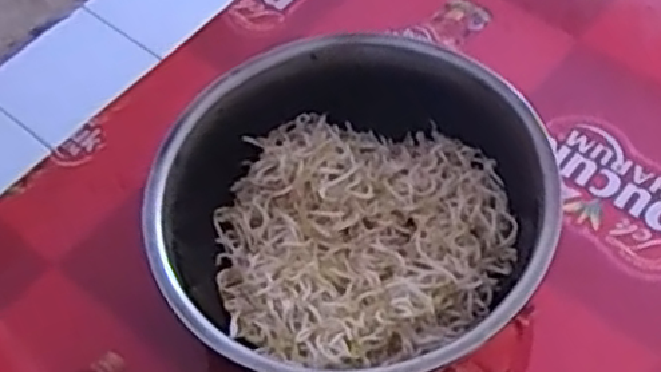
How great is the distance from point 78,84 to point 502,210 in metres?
1.42

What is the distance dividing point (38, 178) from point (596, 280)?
0.49 meters

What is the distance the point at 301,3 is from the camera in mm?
897

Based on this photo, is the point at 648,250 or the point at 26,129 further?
the point at 26,129

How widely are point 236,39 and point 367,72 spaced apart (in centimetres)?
20.9

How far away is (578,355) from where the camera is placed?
66.3cm

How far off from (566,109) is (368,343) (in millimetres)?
297

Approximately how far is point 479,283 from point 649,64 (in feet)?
0.96

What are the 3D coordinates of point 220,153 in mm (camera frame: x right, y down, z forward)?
(-90, -27, 728)

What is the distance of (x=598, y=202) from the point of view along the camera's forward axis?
742mm

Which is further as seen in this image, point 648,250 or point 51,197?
point 51,197

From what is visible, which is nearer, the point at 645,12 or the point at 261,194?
the point at 261,194

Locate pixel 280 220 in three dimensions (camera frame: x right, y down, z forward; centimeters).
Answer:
(-4.0, 2.7, 71.7)

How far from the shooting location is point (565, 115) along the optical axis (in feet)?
2.60

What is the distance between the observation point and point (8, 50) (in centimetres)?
191.7

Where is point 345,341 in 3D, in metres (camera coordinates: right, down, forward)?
(0.011, 0.114, 0.654)

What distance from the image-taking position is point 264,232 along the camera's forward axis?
72.2 cm

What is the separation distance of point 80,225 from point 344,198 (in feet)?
0.75

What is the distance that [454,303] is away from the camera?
67.0 cm

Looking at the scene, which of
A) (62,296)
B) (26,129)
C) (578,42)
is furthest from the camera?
(26,129)

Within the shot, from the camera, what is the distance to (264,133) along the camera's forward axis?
741 millimetres

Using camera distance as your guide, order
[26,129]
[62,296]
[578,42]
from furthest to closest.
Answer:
[26,129] → [578,42] → [62,296]

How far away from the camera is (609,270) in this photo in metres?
0.70
